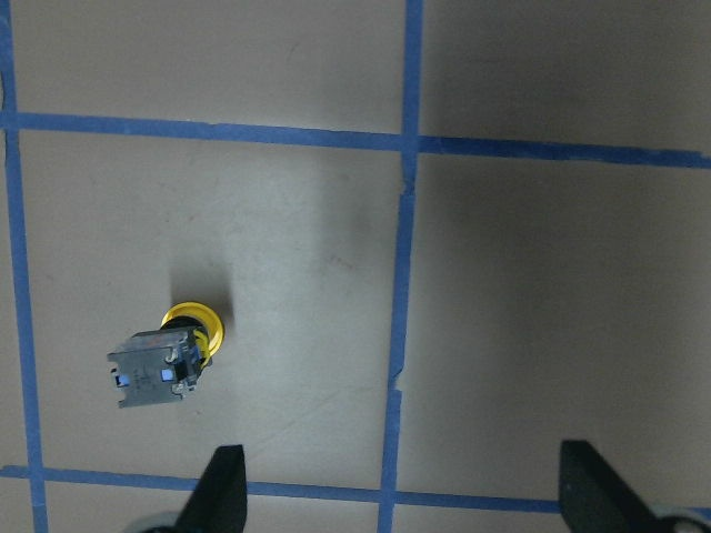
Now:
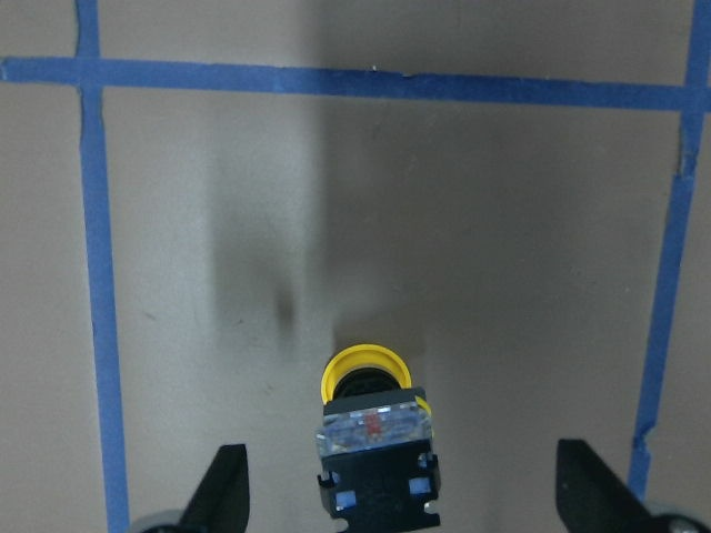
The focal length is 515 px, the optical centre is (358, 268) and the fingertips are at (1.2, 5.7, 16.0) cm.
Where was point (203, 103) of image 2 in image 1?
[80, 141]
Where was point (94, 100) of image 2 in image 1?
[14, 137]
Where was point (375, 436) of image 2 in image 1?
[146, 345]
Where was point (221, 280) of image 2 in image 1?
[96, 255]
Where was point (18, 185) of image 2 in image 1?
out of view
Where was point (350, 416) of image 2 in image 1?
[144, 337]
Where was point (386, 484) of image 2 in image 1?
[147, 372]
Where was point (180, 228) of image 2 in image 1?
[68, 221]
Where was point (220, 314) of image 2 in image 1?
[96, 278]
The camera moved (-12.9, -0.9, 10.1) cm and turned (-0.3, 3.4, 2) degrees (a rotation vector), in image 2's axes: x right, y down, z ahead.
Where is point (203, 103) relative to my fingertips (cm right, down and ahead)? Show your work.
Same point in image 1: (80, 141)
Lens distortion: small
With the camera's turn undone = (80, 141) rotated by (0.3, -3.4, -2) degrees = (34, 144)
Disparity in x = 34 − 203 = -169 px
Pixels from centre = 34 − 358 = -324 px
Depth = (focal length × move right − pixels from centre × move ahead) ÷ disparity = (515 × (-12.9) − (-324) × 10.1) ÷ (-169) = (-6643.5 − (-3272.4)) ÷ (-169) = -3371.1 ÷ (-169) = 19.9 cm
Right of the camera = (x − centre x) × depth ÷ focal length = (203 − 358) × 19.9 ÷ 515 = -6.0 cm
Down from the camera = (y − centre y) × depth ÷ focal length = (103 − 268) × 19.9 ÷ 515 = -6.4 cm
Offset = (right, down, depth) − fingertips = (-6.0, -6.4, 19.9) − (1.2, 5.7, 16.0) = (-7.2, -12.1, 3.9) cm
Would the fingertips close on that exact spot? no
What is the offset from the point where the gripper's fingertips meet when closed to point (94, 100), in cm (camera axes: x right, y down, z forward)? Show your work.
Same point in image 1: (14, 137)
Lens distortion: small
With the camera's turn undone = (14, 137) rotated by (0.3, -3.4, -2) degrees = (-37, 142)
Disparity in x = -37 − 94 = -131 px
Pixels from centre = -37 − 358 = -395 px
Depth = (focal length × move right − pixels from centre × move ahead) ÷ disparity = (515 × (-12.9) − (-395) × 10.1) ÷ (-131) = (-6643.5 − (-3989.5)) ÷ (-131) = -2654 ÷ (-131) = 20.3 cm
Right of the camera = (x − centre x) × depth ÷ focal length = (94 − 358) × 20.3 ÷ 515 = -10.4 cm
Down from the camera = (y − centre y) × depth ÷ focal length = (100 − 268) × 20.3 ÷ 515 = -6.6 cm
Offset = (right, down, depth) − fingertips = (-10.4, -6.6, 20.3) − (1.2, 5.7, 16.0) = (-11.6, -12.3, 4.3) cm
Would the fingertips close on that exact spot? no
